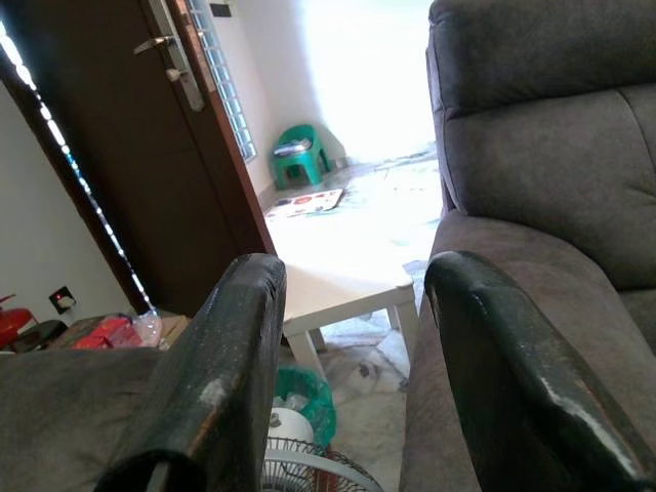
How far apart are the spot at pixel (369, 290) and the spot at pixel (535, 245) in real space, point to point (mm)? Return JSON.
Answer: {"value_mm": 420}
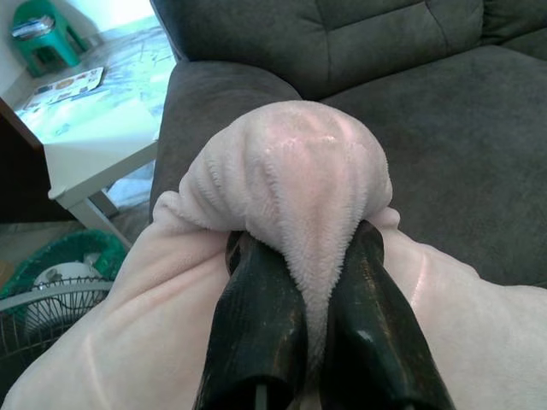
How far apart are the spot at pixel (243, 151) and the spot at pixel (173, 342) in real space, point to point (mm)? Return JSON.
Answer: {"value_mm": 68}
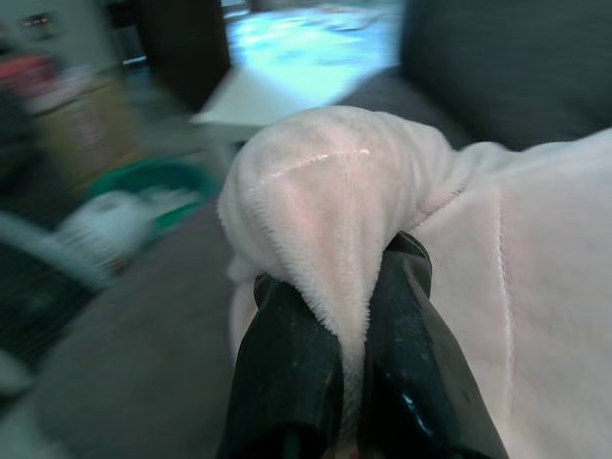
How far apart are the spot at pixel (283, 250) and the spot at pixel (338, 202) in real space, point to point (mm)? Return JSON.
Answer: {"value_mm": 13}
